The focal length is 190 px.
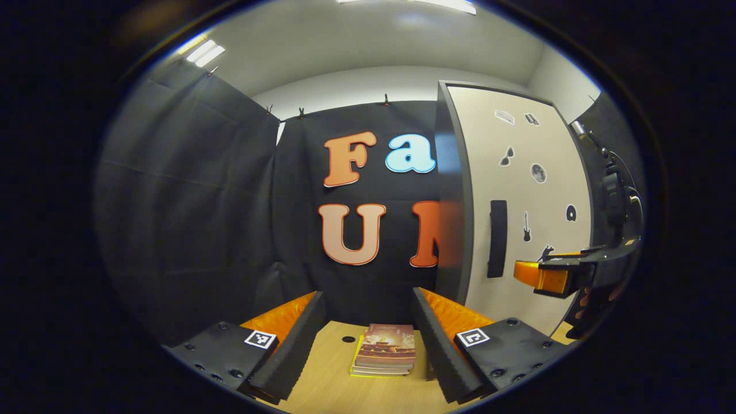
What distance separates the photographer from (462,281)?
28.3cm

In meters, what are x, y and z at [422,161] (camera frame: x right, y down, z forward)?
(0.250, -0.242, 0.776)

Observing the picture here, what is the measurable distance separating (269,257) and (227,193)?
1.329 ft

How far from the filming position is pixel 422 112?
82.7cm

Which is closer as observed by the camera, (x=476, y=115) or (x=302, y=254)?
(x=476, y=115)

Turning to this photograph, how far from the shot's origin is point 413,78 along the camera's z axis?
4.286ft

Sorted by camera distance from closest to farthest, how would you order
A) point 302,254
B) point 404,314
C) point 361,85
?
point 404,314 < point 302,254 < point 361,85

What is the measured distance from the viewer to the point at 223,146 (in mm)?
565

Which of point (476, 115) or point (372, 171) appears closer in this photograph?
point (476, 115)

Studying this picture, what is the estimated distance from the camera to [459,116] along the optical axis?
308 millimetres

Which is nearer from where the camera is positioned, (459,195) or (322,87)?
(459,195)

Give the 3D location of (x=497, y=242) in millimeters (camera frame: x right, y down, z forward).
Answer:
(204, 59, 234)

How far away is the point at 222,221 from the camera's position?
22.81 inches

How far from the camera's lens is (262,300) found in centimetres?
68.3

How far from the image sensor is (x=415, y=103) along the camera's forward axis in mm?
852

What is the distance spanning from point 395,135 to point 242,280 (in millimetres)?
1066

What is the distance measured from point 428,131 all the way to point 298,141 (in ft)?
2.299

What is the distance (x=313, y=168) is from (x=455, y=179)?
0.727 metres

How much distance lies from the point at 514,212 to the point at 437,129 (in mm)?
414

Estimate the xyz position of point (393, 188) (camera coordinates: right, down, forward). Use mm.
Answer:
(113, -100, 783)

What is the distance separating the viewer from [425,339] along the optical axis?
8.6cm

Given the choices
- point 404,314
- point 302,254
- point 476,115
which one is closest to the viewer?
point 476,115

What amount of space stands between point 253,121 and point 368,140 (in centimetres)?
62.7
